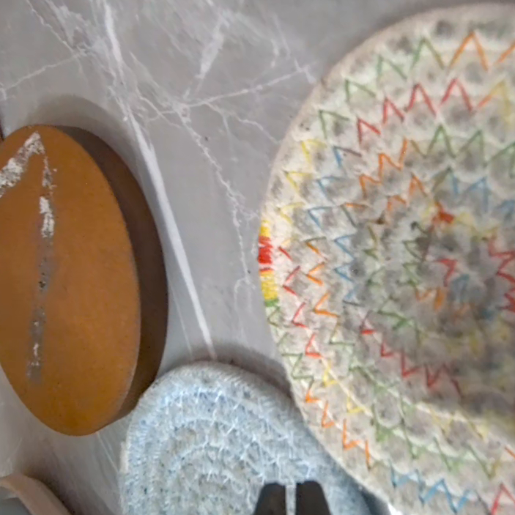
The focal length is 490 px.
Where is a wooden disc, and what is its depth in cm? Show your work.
Location: (69, 261)
Endpoints: (56, 127), (86, 433)
Size in pixels = √((86 − 56)² + (433 − 127)²) = 307 px
Real size ≈ 10.4 cm
Distance from the camera = focal length × real size ÷ size in pixels = 490 × 10.4 ÷ 307 = 16.6 cm
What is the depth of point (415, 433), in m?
0.114
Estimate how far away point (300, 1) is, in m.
0.127
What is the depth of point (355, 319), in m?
0.120
